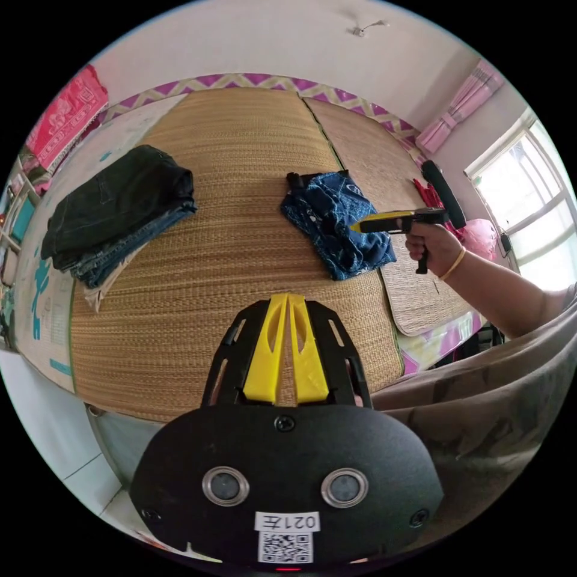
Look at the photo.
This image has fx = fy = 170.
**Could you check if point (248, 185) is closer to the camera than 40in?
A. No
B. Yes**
B

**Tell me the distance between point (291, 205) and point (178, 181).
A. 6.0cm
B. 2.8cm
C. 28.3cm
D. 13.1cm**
C

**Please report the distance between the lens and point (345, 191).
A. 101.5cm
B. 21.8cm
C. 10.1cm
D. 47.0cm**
D

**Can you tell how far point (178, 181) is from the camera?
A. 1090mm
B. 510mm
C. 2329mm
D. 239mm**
D

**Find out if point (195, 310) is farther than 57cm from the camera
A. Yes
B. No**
B

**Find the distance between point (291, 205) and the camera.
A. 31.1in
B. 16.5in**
B

